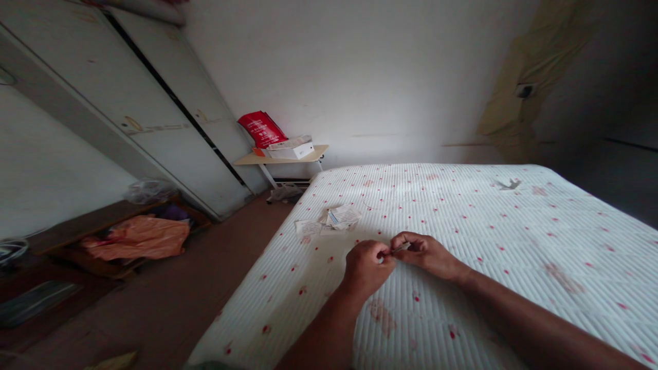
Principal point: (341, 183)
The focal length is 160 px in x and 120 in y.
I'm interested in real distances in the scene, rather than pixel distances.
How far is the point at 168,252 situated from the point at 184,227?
0.719 feet

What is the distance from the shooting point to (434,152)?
1.178m

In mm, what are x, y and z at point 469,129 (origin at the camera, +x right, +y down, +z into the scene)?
(826, -460, 1047)

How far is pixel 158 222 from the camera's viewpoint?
1.115 meters

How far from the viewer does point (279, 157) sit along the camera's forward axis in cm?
131.9

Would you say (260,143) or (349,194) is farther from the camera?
(260,143)

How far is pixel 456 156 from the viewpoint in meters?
1.172

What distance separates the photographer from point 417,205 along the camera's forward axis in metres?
0.482

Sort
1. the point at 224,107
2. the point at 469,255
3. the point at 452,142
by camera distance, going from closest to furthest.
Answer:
1. the point at 469,255
2. the point at 452,142
3. the point at 224,107

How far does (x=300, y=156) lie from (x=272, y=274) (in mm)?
1057

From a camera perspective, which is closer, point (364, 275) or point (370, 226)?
point (364, 275)

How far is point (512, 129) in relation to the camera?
0.992 metres

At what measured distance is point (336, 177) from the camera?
0.694m

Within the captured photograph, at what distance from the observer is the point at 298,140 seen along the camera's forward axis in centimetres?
133.4

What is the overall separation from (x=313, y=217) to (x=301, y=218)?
39mm

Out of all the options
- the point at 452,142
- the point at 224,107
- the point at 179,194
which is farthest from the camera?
the point at 224,107

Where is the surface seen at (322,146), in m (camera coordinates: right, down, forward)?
(-0.169, -0.413, 1.399)

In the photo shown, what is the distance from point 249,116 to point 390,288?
1.545 m

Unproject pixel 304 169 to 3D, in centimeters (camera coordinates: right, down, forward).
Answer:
(-40.3, -19.2, 173.9)

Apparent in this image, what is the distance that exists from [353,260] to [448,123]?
1.239 m

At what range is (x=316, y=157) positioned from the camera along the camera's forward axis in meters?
1.306

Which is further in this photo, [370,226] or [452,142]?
[452,142]

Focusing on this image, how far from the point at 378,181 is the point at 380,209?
175 millimetres
